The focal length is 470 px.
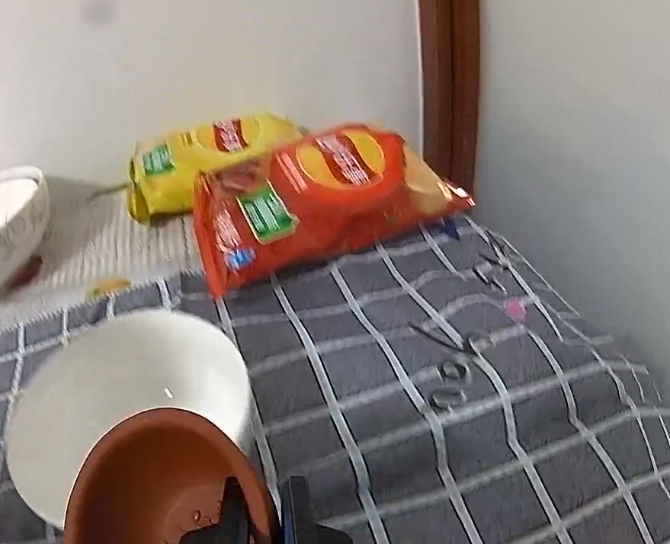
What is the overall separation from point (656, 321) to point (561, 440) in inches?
7.93

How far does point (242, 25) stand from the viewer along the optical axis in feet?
1.482

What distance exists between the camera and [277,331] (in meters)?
0.286

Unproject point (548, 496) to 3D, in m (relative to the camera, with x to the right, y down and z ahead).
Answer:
(0.111, 0.104, 0.198)

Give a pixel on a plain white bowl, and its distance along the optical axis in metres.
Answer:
(120, 379), 0.227 metres

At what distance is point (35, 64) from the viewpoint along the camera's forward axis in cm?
38.7

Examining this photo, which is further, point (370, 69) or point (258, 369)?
point (370, 69)

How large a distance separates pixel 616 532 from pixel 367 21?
52.8 cm

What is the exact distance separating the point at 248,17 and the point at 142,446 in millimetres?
468

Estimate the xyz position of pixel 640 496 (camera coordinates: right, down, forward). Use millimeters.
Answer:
(166, 104, 188)

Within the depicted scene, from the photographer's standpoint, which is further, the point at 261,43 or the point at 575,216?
the point at 261,43

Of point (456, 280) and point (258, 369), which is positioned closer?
point (258, 369)

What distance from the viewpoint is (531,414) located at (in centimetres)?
23.0

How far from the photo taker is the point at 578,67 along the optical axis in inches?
13.96

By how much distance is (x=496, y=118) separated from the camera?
50.0cm

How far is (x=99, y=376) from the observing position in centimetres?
22.2

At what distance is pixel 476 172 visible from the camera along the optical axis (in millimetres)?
572

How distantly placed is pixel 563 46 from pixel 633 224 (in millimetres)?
168
